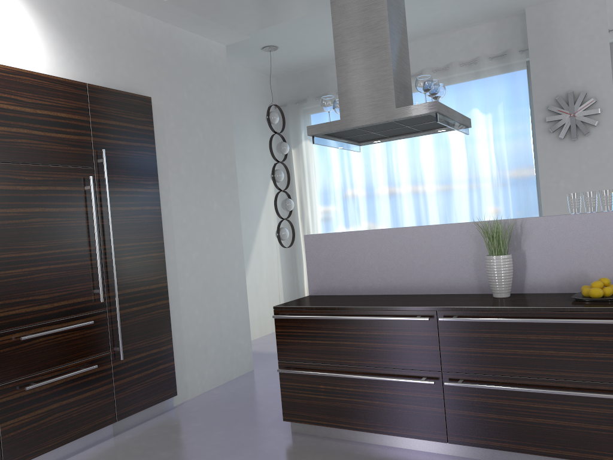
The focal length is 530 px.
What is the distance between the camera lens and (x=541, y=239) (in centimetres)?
309

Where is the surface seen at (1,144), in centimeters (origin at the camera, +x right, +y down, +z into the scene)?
(-183, -51, 319)

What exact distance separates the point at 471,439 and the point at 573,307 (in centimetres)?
91

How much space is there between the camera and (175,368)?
4341mm

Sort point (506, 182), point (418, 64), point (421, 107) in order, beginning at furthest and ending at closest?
point (418, 64) > point (506, 182) > point (421, 107)

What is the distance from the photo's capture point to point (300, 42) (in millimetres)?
6165

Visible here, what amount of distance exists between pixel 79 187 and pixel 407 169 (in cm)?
405

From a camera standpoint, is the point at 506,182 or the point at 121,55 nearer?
the point at 121,55

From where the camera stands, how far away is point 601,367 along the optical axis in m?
2.55

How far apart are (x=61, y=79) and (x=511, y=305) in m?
3.16

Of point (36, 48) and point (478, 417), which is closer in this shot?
point (478, 417)

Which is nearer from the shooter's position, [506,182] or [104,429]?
[104,429]

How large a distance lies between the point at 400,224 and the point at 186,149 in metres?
3.07

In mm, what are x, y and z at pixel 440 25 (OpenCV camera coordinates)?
(1515, -2315, 6011)

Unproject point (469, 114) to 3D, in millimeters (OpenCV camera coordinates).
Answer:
(1890, -1335, 6149)

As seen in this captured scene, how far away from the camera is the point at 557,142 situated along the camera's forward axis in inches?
221

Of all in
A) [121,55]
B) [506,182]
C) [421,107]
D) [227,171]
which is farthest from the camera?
[506,182]

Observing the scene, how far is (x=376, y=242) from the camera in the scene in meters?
3.62

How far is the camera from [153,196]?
4193 millimetres

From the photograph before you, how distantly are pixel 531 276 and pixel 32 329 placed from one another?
3034 millimetres

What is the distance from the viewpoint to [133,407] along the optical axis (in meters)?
3.88

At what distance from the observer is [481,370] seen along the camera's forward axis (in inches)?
112

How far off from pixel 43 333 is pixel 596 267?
3.28 m
